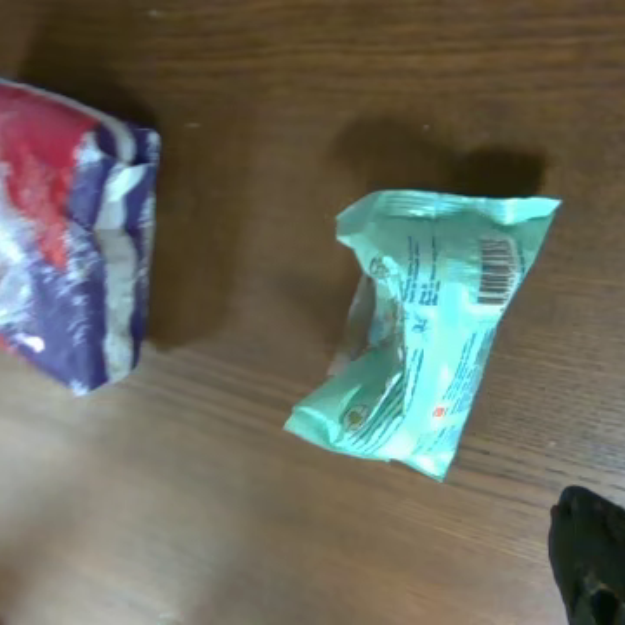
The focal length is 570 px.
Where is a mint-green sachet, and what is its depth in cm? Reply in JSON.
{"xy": [447, 249], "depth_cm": 17.8}
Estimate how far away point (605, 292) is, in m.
0.21
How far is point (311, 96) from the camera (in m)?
0.24
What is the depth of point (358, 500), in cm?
28.8
